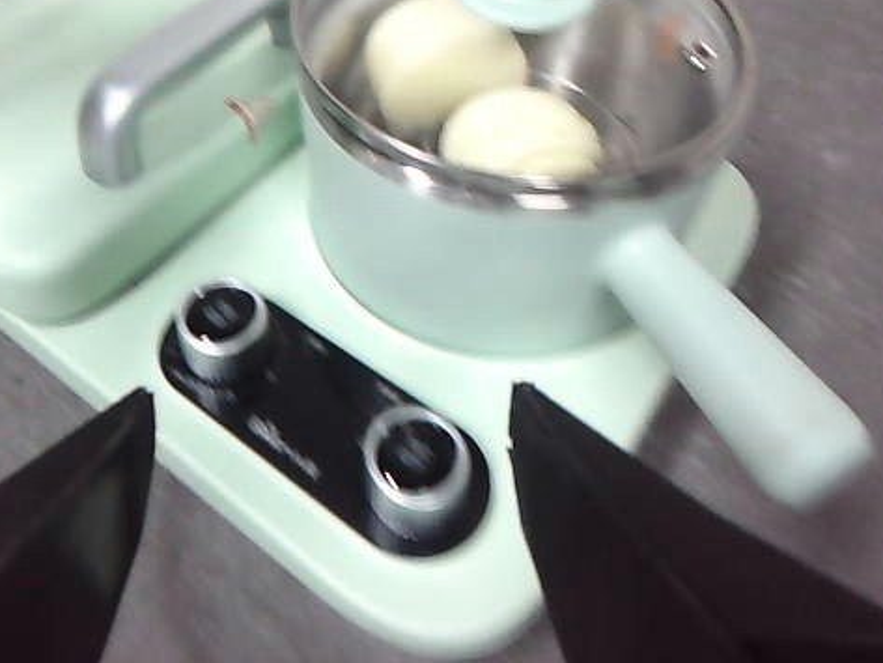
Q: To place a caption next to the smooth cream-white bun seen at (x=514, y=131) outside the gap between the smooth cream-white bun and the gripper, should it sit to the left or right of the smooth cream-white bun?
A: right
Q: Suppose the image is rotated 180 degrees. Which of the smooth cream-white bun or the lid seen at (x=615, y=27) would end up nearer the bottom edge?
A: the lid
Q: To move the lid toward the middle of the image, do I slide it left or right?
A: left
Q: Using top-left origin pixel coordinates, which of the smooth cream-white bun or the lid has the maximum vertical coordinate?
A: the smooth cream-white bun
